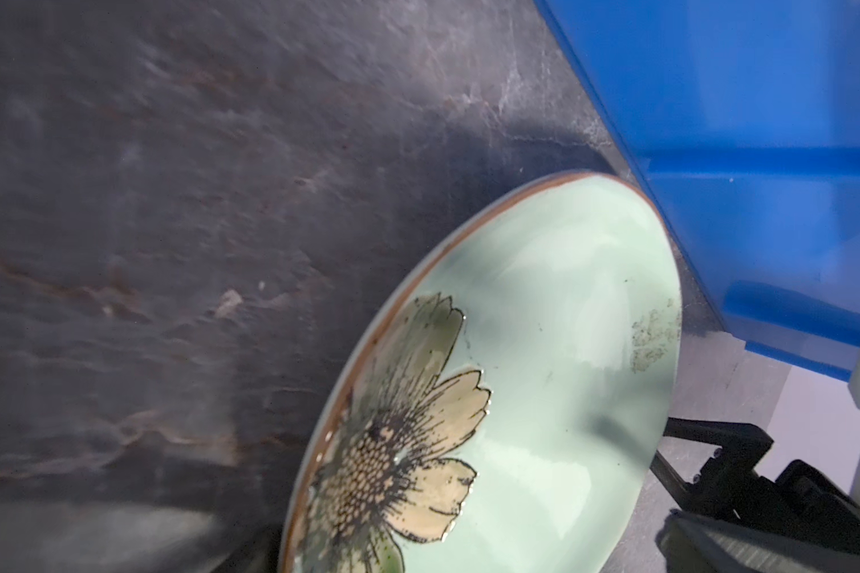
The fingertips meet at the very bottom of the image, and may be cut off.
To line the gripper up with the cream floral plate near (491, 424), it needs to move 0.01 metres right.
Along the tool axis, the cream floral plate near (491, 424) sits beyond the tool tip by 0.05 metres.
